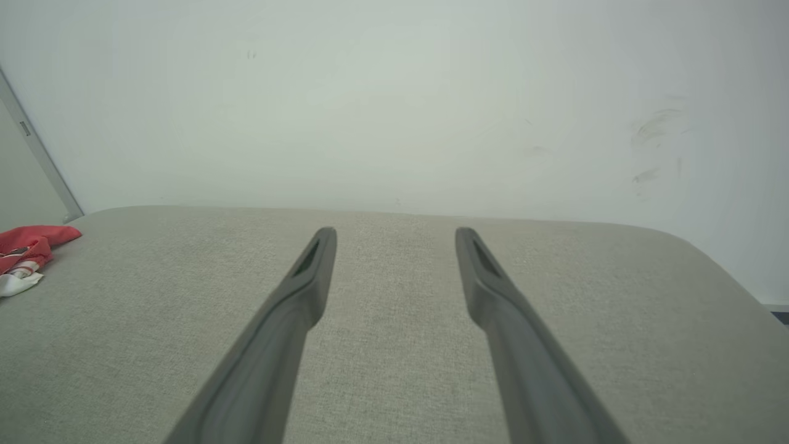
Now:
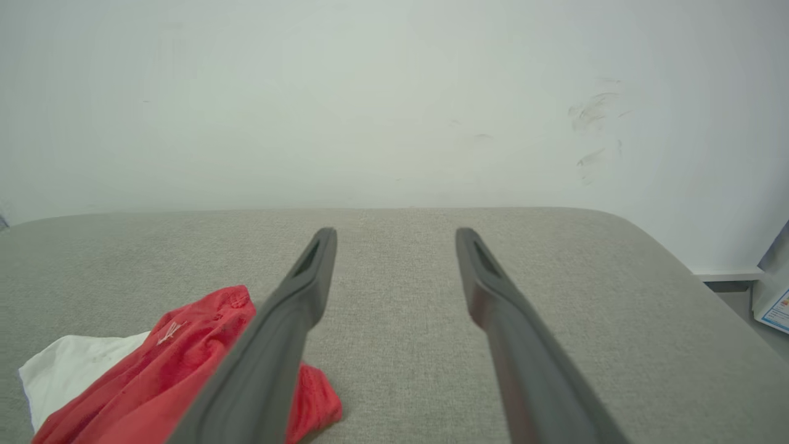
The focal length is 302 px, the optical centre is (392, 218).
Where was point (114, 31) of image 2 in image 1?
[195, 41]
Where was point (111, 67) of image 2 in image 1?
[189, 73]
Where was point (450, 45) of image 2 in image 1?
[508, 58]
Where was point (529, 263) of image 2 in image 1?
[585, 278]
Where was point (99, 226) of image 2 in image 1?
[172, 217]
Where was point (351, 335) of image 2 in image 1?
[412, 334]
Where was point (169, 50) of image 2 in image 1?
[242, 60]
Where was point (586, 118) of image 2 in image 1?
[645, 134]
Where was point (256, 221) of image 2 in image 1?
[314, 220]
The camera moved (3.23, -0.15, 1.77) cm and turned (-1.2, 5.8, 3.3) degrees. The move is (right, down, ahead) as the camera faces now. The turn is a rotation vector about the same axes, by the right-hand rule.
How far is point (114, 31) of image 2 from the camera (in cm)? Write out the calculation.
Same point in image 1: (195, 41)
Lens distortion: too large to triangulate
Estimated depth ≈ 50.8 cm
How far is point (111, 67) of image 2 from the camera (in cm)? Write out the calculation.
Same point in image 1: (189, 73)
Lens distortion: too large to triangulate
Estimated depth ≈ 53.9 cm
